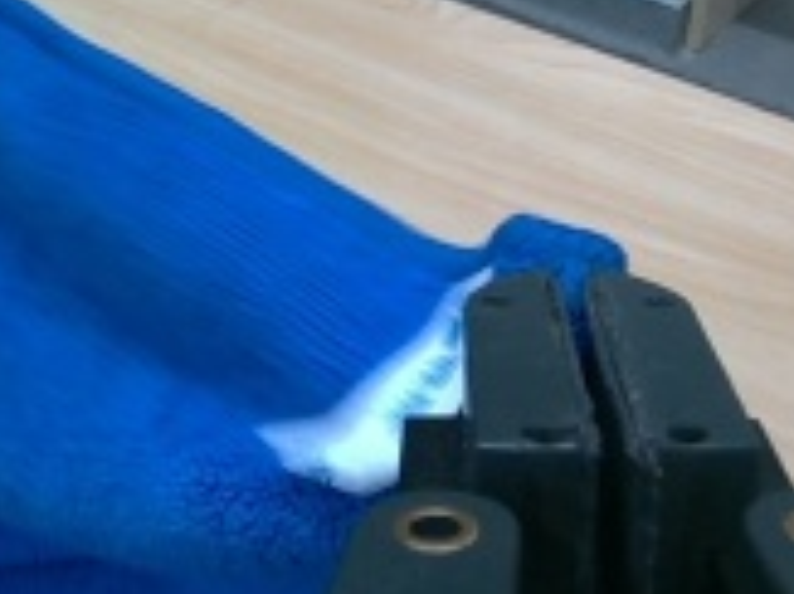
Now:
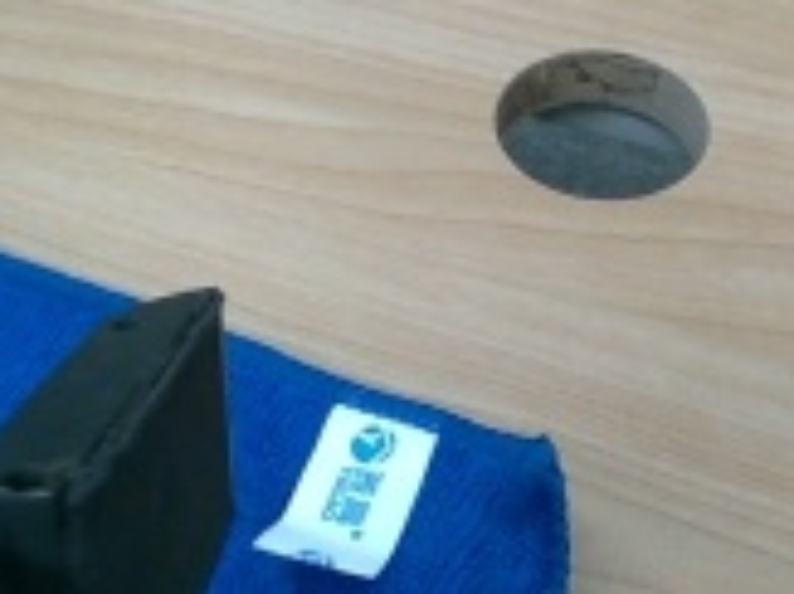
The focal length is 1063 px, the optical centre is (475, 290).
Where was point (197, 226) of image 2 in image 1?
hidden
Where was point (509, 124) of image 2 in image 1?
out of view
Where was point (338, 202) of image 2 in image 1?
[716, 310]
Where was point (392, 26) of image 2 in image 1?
[750, 211]
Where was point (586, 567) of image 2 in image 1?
out of view
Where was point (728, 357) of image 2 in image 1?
out of view
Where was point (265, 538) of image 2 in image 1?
hidden
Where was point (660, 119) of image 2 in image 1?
out of view
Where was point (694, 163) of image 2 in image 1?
out of view
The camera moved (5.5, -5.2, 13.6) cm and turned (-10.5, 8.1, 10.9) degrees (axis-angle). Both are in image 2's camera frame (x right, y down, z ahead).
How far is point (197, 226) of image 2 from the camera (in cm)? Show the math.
Same point in image 1: hidden, so can't triangulate
Depth ≈ 23.0 cm
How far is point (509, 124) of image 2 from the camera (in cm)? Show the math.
Same point in image 1: out of view, so can't triangulate
Depth ≈ 25.1 cm
